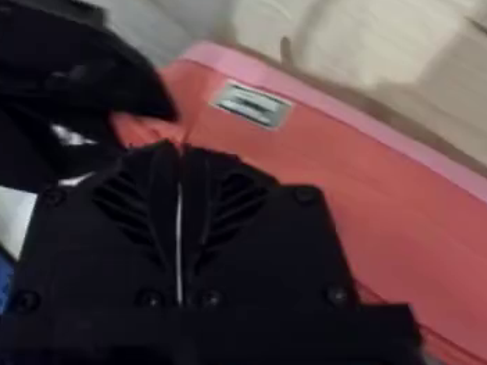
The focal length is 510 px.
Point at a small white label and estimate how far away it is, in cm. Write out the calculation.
Position in the image: (244, 100)
Endpoints: (219, 90), (284, 117)
Span in the image = √((284 − 219)² + (117 − 90)²) = 70 px
Physical span ≈ 3.7 cm
Distance = focal length × physical span ÷ span in the image = 510 × 3.7 ÷ 70 = 27.0 cm
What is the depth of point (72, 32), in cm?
20.7
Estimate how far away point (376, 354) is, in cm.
9.5
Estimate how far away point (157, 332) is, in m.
0.10
